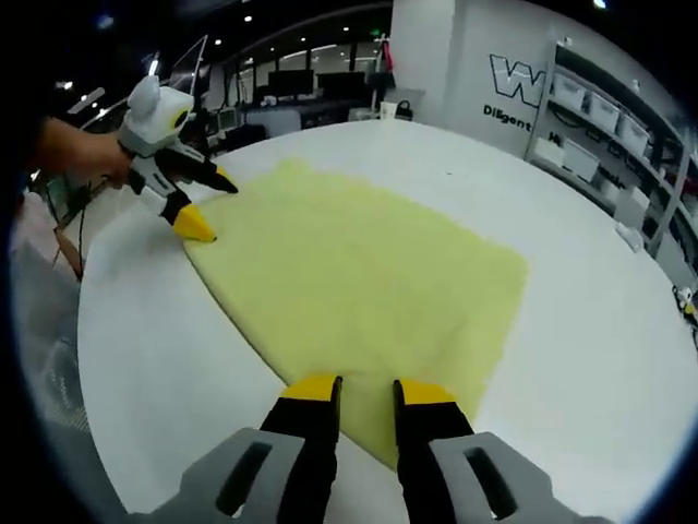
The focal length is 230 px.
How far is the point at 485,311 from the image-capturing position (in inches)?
5.87

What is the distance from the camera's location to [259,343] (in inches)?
5.07

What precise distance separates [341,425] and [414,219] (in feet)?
0.645

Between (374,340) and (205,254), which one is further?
(205,254)

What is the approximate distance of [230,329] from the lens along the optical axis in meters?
0.137

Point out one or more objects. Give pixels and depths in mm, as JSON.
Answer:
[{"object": "garment", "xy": [371, 284], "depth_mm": 163}]

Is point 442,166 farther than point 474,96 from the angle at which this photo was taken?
No

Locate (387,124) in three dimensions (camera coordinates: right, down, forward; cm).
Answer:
(9.4, -53.9, 71.6)

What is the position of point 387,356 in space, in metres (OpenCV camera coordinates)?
(0.015, 0.048, 0.125)

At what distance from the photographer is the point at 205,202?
25.9 centimetres

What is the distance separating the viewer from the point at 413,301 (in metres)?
0.153

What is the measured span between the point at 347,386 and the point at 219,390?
7.8cm

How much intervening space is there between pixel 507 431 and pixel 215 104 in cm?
644.3

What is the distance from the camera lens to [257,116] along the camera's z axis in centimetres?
183.3

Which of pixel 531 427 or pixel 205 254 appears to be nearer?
pixel 531 427

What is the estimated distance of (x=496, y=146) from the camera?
1837mm

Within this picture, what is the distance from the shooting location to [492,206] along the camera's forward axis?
0.293 metres

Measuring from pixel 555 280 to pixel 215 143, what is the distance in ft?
15.321
